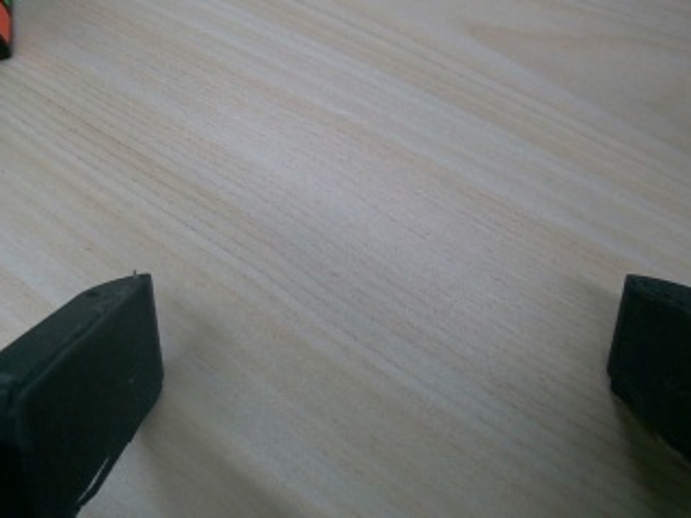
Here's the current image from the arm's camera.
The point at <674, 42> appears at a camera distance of 14cm.
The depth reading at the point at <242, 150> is 12cm.
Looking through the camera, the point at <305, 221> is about 11cm away.
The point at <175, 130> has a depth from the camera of 13cm.
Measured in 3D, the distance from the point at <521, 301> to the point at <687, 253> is 4cm.
